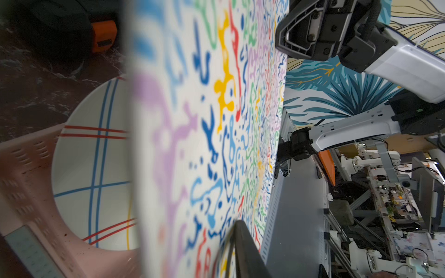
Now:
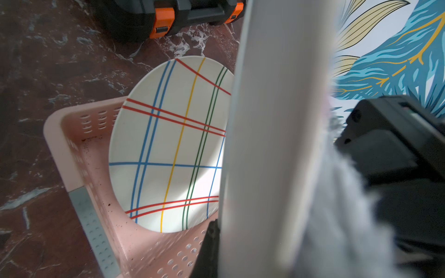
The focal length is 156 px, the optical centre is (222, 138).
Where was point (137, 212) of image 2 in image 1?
[97, 236]
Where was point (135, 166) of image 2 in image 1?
[88, 191]
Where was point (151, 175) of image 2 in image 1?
[107, 197]
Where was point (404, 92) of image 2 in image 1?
[346, 80]
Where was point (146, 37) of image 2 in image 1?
[87, 52]
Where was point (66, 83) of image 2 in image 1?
out of view
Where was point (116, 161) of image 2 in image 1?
[64, 190]
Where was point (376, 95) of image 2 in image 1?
[326, 84]
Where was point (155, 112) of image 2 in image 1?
[102, 133]
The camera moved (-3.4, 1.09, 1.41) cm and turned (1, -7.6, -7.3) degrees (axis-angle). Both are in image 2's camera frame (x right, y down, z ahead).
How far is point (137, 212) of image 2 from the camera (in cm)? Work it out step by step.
Same point in image 1: (97, 236)
Lens distortion: small, but non-square pixels can throw off triangulation
Depth ≈ 19.2 cm
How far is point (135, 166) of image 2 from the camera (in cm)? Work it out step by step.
Same point in image 1: (88, 191)
Lens distortion: small
With the camera's turn undone = (88, 191) rotated by (-1, 7.6, 7.3) degrees = (115, 174)
Parallax in x = 115 − 135 = -20 px
Pixels from centre = 115 − 222 = -107 px
Depth = (focal length × move right − pixels from centre × move ahead) ÷ parallax = (156 × (-3.4) − (-107) × 1.41) ÷ (-20) = (-530.4 − (-150.87)) ÷ (-20) = -379.53 ÷ (-20) = 19.0 cm
